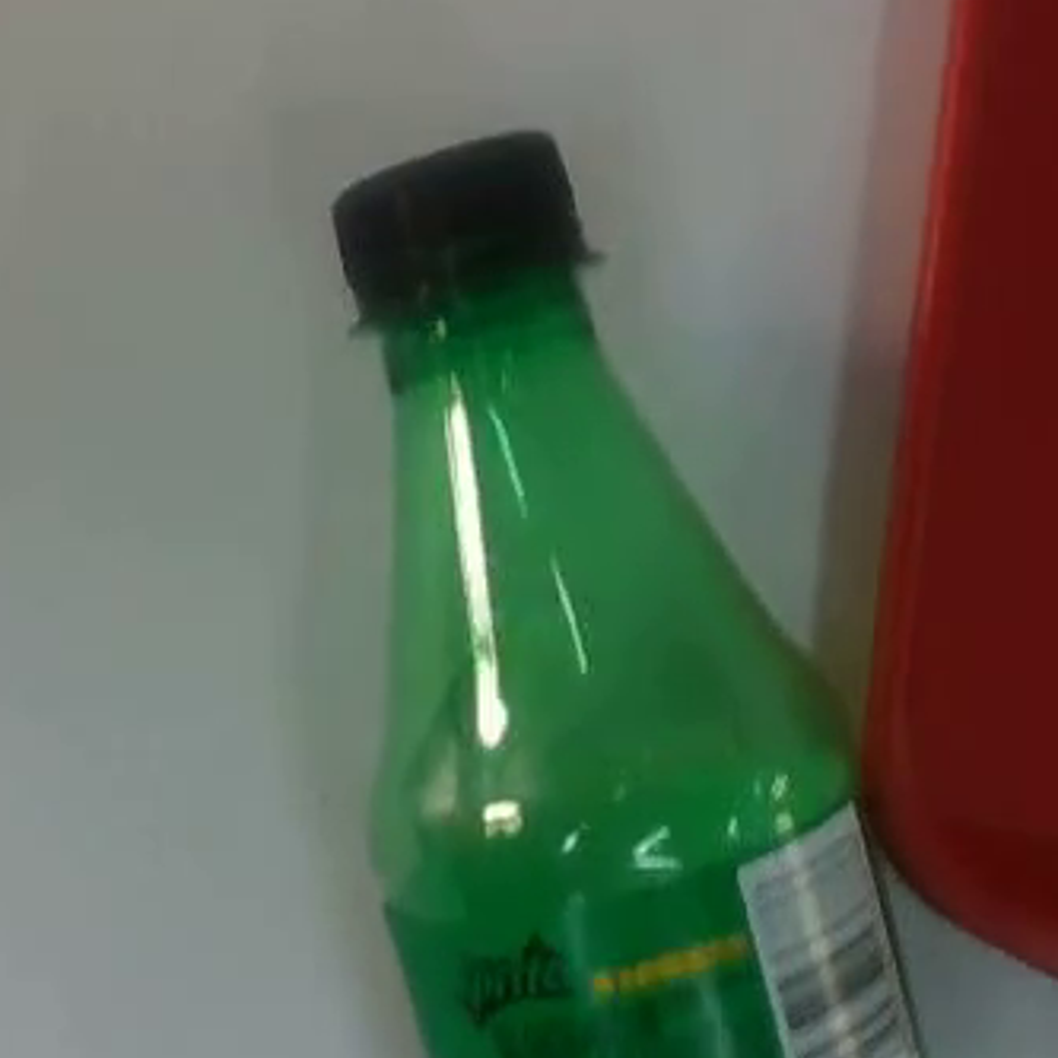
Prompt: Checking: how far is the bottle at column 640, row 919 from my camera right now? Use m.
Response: 0.214 m

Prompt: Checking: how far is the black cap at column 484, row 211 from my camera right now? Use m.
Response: 0.221 m

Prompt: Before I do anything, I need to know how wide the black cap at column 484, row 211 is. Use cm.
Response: 1.5 cm

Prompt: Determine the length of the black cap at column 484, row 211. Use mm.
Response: 28 mm

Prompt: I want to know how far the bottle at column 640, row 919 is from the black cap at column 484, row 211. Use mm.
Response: 82 mm

